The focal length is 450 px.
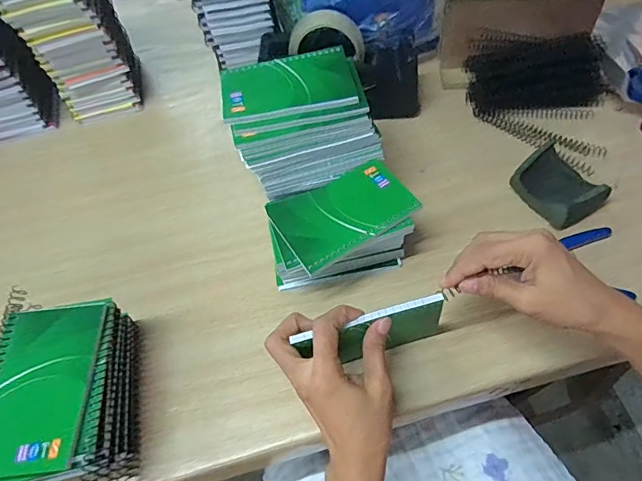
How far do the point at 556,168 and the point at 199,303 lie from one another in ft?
1.413

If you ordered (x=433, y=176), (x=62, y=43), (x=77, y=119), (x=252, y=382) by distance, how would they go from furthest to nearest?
(x=77, y=119), (x=62, y=43), (x=433, y=176), (x=252, y=382)

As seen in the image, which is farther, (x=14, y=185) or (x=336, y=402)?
(x=14, y=185)

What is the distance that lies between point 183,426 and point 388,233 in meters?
0.258

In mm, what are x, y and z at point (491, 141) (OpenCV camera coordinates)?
(223, -129, 570)

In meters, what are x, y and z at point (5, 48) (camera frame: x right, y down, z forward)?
(-0.386, -0.237, 0.587)

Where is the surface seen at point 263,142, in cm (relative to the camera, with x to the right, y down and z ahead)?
(-5.4, -9.5, 43.8)

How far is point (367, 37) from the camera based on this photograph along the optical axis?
0.597 meters

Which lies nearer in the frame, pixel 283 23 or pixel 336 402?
pixel 336 402

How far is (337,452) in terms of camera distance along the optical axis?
346 mm

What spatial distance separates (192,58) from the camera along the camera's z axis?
749 mm

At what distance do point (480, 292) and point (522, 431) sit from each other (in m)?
0.274

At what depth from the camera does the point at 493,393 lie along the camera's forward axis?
0.427 metres

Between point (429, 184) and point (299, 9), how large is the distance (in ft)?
0.937

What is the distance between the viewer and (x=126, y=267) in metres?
0.530

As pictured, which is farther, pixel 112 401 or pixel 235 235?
pixel 235 235

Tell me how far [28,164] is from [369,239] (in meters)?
0.521

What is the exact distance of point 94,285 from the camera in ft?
1.668

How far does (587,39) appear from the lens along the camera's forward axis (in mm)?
576

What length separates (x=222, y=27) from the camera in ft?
1.999

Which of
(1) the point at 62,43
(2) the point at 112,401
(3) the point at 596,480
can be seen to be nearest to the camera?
(2) the point at 112,401

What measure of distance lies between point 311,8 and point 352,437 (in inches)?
19.93

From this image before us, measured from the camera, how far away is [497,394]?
427 millimetres
